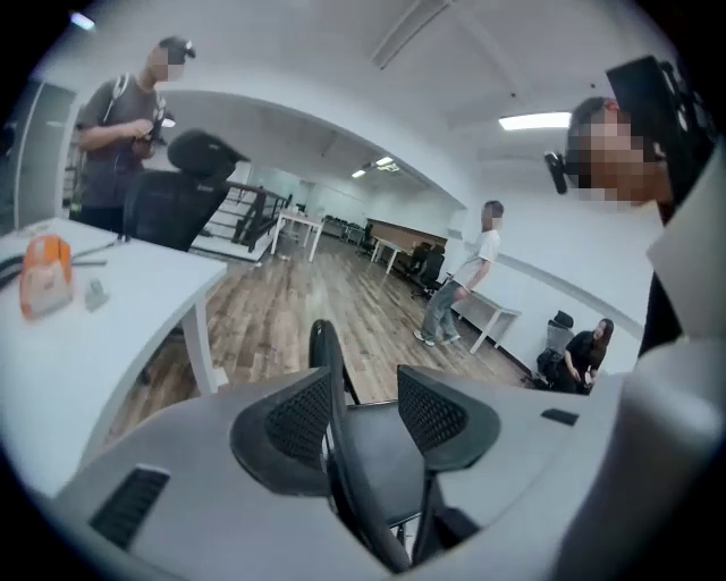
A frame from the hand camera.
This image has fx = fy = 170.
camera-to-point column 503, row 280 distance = 2.6 metres
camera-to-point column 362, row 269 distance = 4.1 metres
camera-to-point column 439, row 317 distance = 1.8 metres
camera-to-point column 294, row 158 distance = 4.9 metres
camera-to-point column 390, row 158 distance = 2.4 metres
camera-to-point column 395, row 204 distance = 5.9 metres
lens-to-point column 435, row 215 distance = 4.3 metres
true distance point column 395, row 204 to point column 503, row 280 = 4.6 metres
